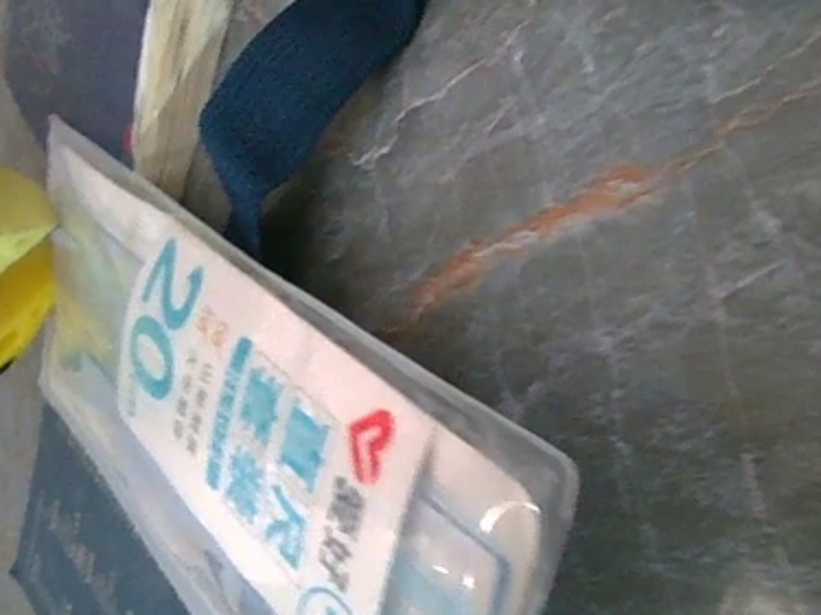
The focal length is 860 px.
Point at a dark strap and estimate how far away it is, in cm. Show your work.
Location: (298, 71)
Opposite edges: (265, 28), (355, 90)
Size in pixels = sqrt((355 - 265)**2 + (90 - 28)**2) = 109 px
Physical size ~ 2.0 cm
Distance from the camera = focal length * physical size / size in pixels = 860 * 2.0 / 109 = 15.8 cm
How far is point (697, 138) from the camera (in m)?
0.107
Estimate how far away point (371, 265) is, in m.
0.159
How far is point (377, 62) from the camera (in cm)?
14.7
